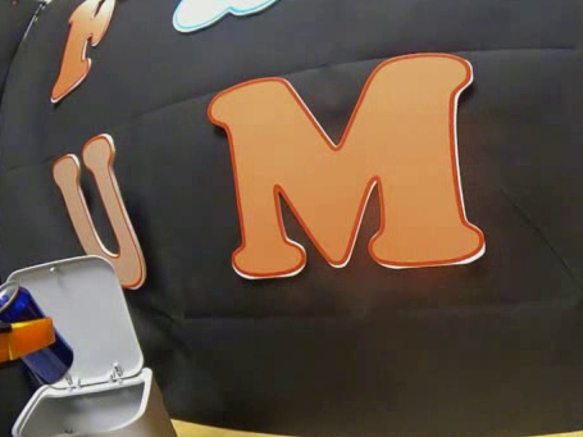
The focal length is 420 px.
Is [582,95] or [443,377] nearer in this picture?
[582,95]

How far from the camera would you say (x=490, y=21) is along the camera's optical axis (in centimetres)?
43.9

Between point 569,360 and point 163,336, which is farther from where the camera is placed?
point 163,336

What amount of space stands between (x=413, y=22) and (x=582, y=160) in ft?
1.007

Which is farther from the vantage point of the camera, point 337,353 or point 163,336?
point 163,336

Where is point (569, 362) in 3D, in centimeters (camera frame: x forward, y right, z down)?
(44.4, 37.9, 23.1)

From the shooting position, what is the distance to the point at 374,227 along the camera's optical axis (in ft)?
1.686

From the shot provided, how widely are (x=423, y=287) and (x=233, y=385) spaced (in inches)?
15.39

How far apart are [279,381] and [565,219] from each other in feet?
1.680

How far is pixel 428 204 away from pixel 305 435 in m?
0.491

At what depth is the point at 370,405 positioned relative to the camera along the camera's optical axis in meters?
0.567

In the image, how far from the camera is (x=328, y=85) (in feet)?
1.709

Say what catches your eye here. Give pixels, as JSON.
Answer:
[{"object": "can", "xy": [48, 363]}]

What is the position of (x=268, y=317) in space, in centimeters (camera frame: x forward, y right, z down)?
(60.2, -4.0, 16.2)

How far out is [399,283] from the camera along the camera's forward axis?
1.697 ft

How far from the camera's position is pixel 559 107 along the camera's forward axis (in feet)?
1.372

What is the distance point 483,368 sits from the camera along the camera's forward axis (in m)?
0.492

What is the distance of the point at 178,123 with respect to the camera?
62.1 cm
